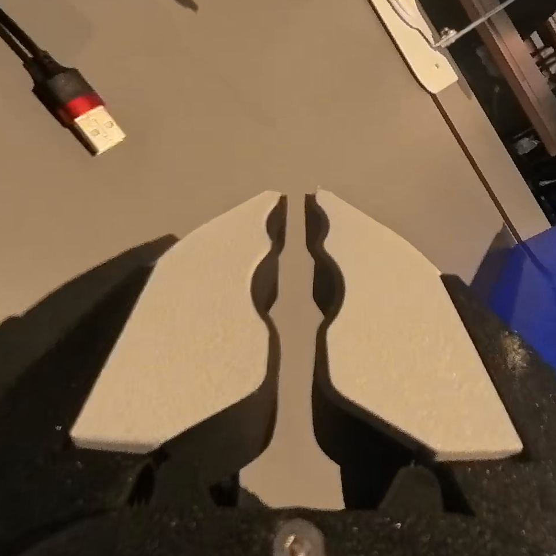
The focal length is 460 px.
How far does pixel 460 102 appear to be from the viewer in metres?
0.507

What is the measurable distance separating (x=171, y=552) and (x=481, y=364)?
0.051 metres

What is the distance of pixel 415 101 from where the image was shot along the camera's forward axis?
40.2 centimetres

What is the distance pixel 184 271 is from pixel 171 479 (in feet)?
0.137

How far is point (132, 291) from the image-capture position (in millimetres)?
89

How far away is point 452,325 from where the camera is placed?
0.081m

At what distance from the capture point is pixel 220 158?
19.9 cm

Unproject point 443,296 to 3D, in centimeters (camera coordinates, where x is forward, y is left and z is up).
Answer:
(8.7, -3.2, -0.2)

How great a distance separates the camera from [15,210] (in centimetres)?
13.4

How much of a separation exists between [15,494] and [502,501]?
59 mm

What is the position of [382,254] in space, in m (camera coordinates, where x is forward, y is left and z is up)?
(0.097, -0.023, 0.006)

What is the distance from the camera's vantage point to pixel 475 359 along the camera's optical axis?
0.075 m

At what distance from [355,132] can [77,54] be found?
18.5cm

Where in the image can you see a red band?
(83, 108)

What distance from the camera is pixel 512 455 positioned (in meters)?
0.064
